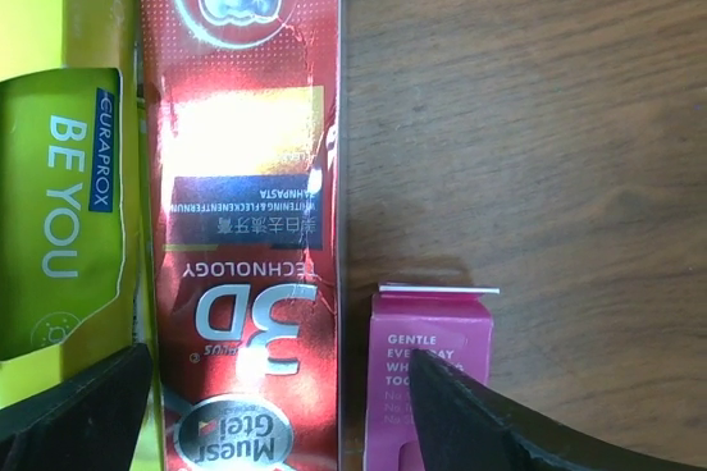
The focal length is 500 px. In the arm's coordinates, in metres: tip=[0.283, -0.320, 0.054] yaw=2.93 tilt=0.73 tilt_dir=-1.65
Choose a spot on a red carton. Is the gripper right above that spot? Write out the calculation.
Red carton: pixel (241, 42)
Going straight down, the gripper lands at: (277, 362)
Error right in the picture ~ -0.009 m
Error up in the picture ~ 0.089 m
Picture right, in the arm's axes = (cos(yaw), sin(yaw)) = (cos(2.93), sin(2.93)) = (-0.978, 0.210)
Picture up, in the arm's axes = (-sin(yaw), cos(yaw)) = (-0.210, -0.978)
Move = error right * picture right + error up * picture up = -0.009 * (-0.978, 0.210) + 0.089 * (-0.210, -0.978) = (-0.010, -0.089) m
New position = tip + move = (0.283, -0.320) + (-0.010, -0.089) = (0.273, -0.409) m
Distance to move = sqrt((-0.010)**2 + (-0.089)**2) = 0.090 m
Lined up (within 0.02 m)? 0.090 >= 0.02, so no
